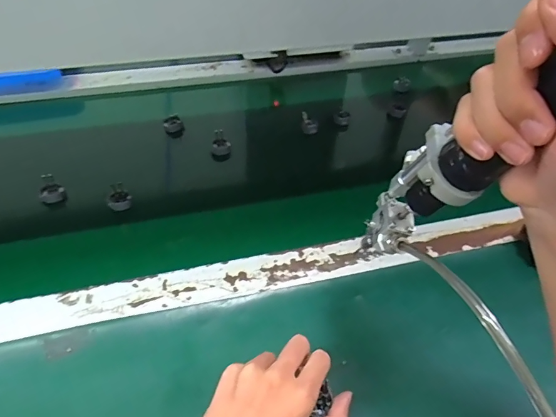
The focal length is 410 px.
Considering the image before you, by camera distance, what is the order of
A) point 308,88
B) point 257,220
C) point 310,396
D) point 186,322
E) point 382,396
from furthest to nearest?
point 308,88
point 257,220
point 186,322
point 382,396
point 310,396

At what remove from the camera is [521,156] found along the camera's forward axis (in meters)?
0.19

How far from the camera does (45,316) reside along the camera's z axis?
1.327 ft

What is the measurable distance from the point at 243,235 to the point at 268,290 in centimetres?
11.3

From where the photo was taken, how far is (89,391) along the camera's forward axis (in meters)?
0.36

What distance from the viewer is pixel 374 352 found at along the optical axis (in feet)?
1.30

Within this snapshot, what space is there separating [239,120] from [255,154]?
0.09m

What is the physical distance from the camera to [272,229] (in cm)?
54.7

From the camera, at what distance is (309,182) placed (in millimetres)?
979

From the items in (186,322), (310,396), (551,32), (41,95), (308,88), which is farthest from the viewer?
(308,88)

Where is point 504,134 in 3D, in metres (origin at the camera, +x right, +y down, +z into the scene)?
(0.105, -0.034, 0.191)

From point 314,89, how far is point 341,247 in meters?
0.50

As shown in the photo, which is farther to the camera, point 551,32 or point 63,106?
point 63,106

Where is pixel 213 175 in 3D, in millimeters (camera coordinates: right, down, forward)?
(-150, -77, 950)

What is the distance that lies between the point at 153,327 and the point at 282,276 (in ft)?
0.47

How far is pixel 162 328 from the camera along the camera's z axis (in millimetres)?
398

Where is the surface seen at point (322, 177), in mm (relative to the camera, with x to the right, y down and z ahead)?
(107, -74, 978)

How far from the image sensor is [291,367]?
318 mm

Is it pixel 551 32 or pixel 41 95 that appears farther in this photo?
pixel 41 95

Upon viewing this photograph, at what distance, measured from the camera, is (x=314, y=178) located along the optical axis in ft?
3.21

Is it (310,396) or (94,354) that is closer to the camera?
(310,396)

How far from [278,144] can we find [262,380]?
676mm

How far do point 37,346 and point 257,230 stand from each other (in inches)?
10.69
